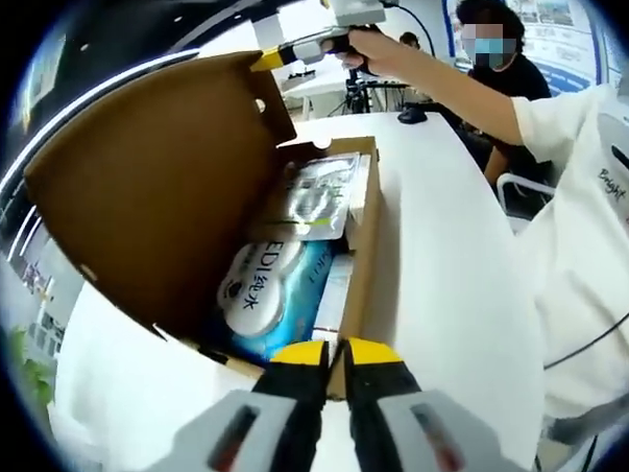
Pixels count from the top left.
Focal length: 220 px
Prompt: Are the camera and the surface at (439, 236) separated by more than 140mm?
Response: Yes.

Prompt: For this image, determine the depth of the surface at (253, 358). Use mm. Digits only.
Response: 147

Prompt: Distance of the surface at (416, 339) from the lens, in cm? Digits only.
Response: 17.3

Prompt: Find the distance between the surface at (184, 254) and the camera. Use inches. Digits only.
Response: 7.0

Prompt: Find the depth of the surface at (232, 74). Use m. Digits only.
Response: 0.205

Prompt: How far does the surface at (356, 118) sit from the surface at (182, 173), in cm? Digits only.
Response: 63.7

